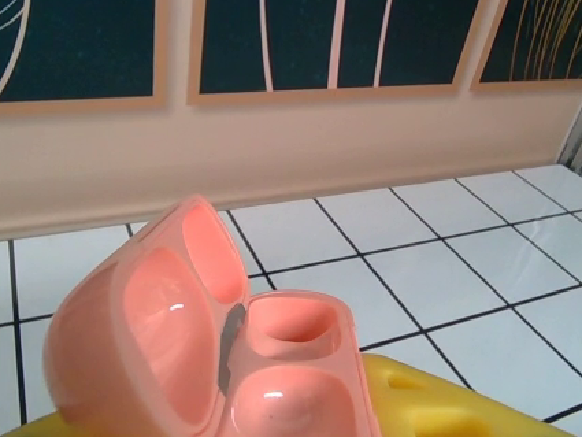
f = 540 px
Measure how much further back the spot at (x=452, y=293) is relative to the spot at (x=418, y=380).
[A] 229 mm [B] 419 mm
B
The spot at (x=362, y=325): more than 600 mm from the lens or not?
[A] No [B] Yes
A
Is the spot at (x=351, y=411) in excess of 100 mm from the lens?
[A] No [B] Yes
A
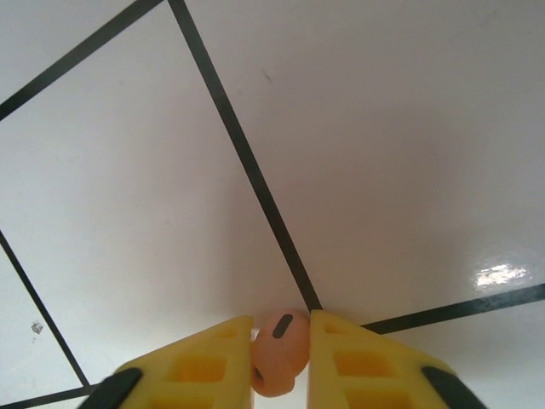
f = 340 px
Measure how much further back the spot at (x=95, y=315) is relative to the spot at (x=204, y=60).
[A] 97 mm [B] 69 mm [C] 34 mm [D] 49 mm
C
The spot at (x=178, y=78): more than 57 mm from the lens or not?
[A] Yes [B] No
A
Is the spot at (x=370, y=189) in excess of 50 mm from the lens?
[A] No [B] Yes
B
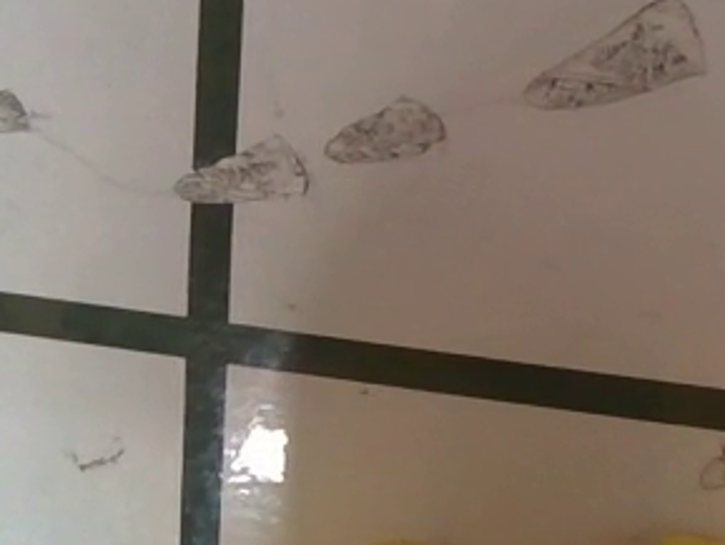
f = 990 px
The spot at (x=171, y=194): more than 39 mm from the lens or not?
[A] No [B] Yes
B
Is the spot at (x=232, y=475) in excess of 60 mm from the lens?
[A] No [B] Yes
B
